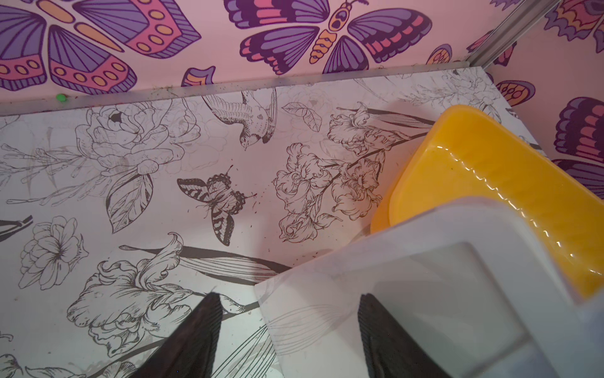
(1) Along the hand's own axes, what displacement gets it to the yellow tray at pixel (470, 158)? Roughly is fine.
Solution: 279 mm right, then 26 mm down, then 249 mm forward
